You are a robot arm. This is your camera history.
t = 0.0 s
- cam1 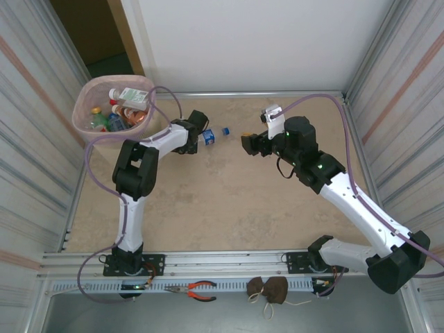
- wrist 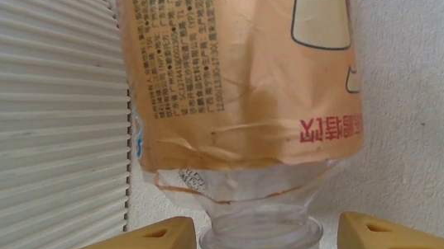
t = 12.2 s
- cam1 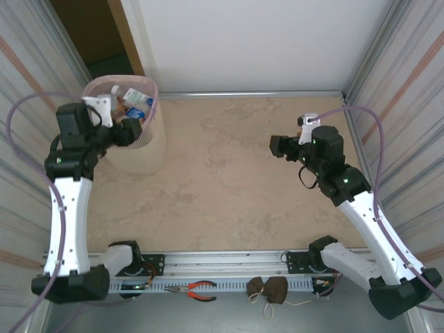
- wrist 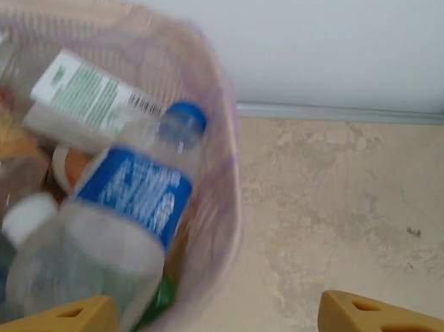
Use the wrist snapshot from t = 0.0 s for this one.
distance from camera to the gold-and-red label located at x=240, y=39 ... 5.8 cm
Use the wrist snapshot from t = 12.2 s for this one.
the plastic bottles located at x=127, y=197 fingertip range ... 8.0 cm
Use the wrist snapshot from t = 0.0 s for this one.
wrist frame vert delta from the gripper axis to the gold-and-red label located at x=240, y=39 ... up by 5.8 cm
